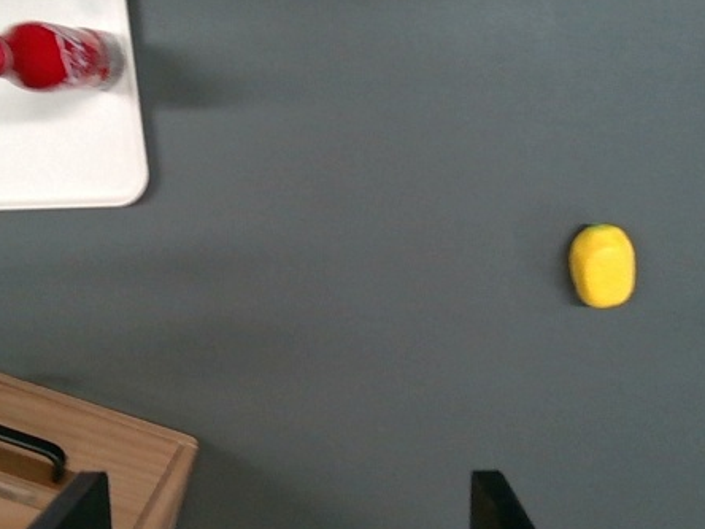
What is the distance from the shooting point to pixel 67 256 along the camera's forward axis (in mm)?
600

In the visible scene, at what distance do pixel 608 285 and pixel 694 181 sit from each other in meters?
0.126

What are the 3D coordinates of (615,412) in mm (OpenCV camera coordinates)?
(272, 154, 645)

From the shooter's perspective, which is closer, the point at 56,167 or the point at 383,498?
the point at 56,167

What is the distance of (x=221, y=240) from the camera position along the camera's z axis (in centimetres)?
59.5

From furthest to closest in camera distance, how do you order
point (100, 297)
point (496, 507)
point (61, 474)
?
1. point (100, 297)
2. point (61, 474)
3. point (496, 507)

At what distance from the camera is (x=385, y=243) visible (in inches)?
23.37

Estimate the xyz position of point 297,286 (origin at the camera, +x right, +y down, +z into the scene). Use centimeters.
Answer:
(-5.5, 2.2, 60.7)

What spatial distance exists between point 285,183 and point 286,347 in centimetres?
16.9

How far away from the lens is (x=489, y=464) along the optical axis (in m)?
0.665

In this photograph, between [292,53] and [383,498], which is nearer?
[292,53]

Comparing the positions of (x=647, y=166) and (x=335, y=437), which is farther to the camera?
(x=335, y=437)

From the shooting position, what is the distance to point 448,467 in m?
0.666

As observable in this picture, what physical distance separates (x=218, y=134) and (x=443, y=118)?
0.207m

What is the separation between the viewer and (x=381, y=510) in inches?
26.96

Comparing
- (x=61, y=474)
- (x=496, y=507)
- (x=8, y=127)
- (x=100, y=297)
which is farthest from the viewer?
(x=100, y=297)

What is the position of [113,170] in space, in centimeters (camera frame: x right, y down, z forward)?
(-22.8, -8.9, 57.2)

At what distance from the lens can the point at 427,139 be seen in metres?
0.564

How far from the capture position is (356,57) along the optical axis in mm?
544

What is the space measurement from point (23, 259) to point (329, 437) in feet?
1.207

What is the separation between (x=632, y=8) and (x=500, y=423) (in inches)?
16.18

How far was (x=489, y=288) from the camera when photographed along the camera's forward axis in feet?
1.987

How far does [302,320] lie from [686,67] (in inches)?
16.39
